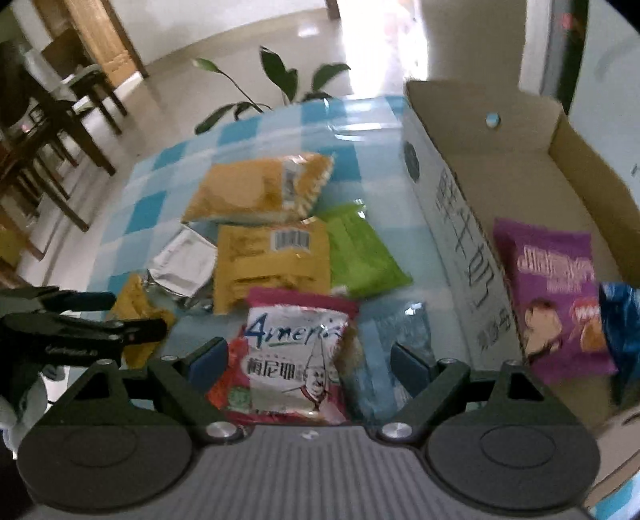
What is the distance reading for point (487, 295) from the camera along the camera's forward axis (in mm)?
134

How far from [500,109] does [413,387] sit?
261 millimetres

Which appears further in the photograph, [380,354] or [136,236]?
[136,236]

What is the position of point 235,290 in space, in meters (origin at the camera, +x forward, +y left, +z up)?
(0.200, 0.053, -0.010)

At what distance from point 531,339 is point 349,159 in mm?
221

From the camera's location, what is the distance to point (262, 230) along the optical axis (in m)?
0.210

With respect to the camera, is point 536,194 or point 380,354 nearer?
point 380,354

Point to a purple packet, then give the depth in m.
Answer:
(556,292), 0.137 m

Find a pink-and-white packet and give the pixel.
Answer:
(296, 356)

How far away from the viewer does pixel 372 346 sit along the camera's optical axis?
17.0 cm

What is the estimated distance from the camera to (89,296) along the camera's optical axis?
22.2 centimetres

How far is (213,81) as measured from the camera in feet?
4.304

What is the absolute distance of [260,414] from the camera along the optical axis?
0.140 metres

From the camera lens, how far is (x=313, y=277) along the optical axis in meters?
0.188

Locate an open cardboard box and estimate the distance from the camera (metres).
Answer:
(460, 248), 0.162 metres

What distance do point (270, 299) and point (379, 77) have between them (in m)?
1.259

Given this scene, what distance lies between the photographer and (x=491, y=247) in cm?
12.6

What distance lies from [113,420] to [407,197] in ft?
0.805

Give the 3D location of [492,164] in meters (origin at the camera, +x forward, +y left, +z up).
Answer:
(0.236, -0.175, 0.108)

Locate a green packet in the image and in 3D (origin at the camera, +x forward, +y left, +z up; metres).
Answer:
[360, 252], at (0.200, -0.033, 0.015)

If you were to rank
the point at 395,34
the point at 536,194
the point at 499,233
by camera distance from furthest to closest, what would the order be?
1. the point at 395,34
2. the point at 536,194
3. the point at 499,233
